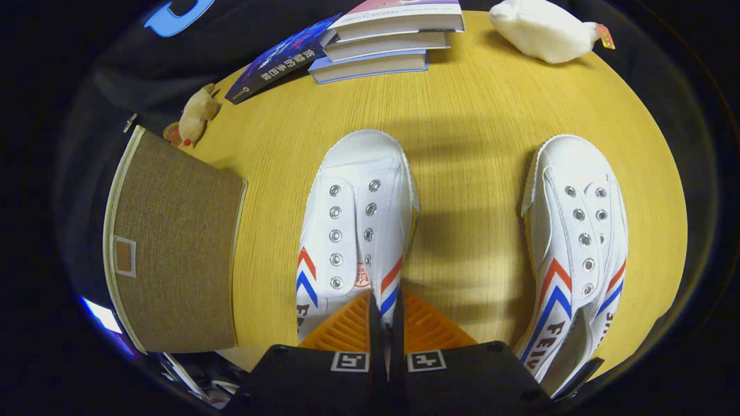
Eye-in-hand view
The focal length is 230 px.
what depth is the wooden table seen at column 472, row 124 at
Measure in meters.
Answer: 0.195m
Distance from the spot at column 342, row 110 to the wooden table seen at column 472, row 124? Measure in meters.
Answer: 0.158m
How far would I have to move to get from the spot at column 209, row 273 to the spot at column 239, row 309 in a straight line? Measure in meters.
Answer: 0.060m
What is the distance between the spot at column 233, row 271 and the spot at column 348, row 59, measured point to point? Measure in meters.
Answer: 0.345m
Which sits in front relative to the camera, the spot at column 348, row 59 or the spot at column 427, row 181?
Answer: the spot at column 427, row 181
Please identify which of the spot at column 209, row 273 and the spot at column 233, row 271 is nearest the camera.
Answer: the spot at column 209, row 273
